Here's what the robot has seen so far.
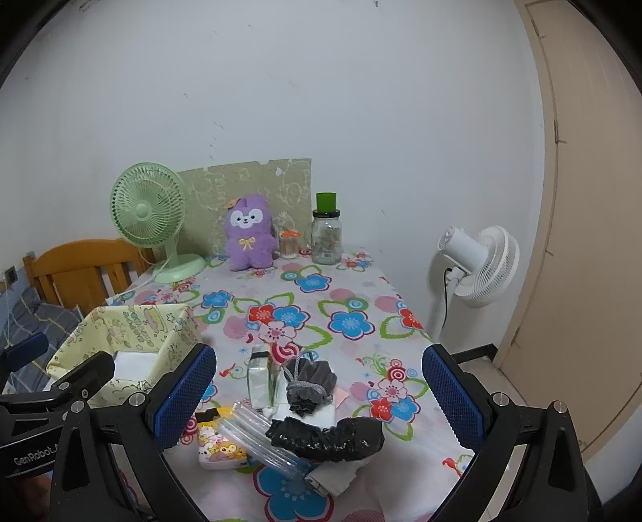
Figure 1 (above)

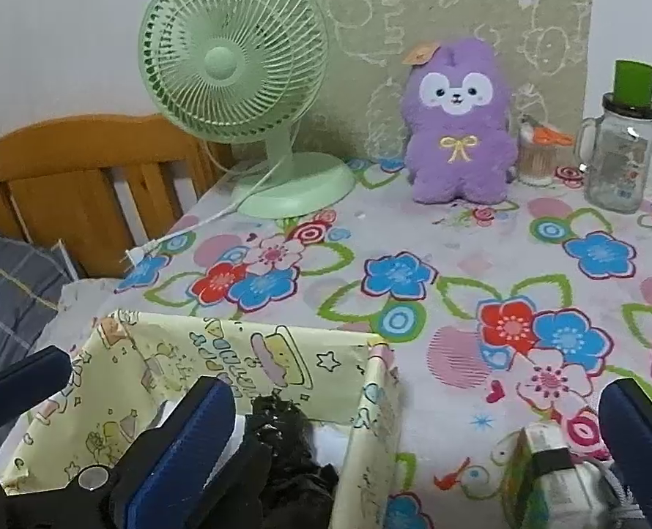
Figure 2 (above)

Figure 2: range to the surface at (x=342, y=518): 162 millimeters
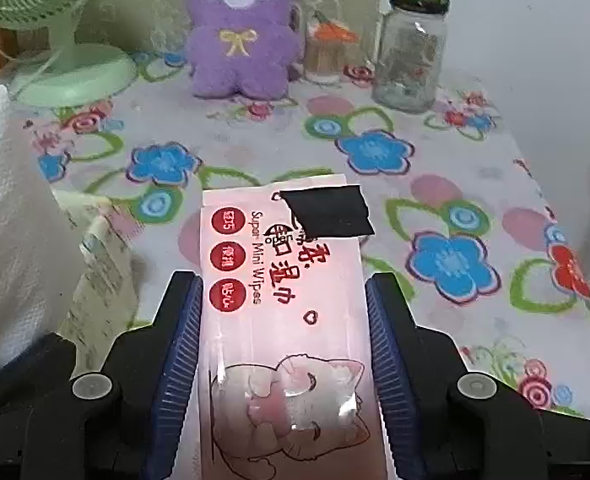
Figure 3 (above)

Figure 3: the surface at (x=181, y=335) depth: 100 millimeters
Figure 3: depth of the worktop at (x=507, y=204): 486 millimeters
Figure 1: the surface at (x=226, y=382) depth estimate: 304 millimeters
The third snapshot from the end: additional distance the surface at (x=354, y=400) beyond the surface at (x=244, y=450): 88 millimeters
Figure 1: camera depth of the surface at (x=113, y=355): 303 millimeters
